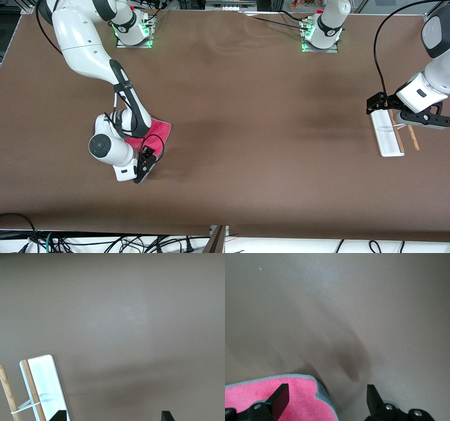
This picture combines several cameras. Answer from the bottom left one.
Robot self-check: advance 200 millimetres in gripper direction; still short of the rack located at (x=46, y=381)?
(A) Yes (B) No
A
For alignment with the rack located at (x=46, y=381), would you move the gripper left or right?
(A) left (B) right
A
